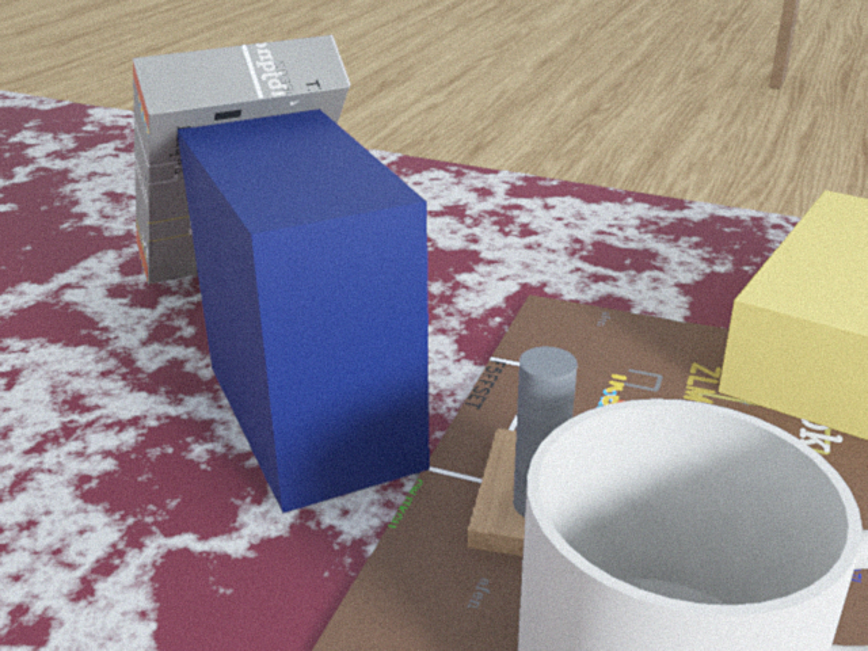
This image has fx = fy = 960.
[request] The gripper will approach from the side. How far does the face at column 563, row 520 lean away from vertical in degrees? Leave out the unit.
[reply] 0
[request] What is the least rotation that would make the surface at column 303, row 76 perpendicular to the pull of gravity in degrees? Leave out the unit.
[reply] 40
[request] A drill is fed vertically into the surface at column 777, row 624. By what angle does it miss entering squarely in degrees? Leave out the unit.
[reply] 90
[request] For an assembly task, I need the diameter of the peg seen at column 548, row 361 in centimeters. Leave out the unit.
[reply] 2
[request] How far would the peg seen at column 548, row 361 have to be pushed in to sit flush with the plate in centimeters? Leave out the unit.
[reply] 6
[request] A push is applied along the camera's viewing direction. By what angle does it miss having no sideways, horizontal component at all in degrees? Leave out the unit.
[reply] 59
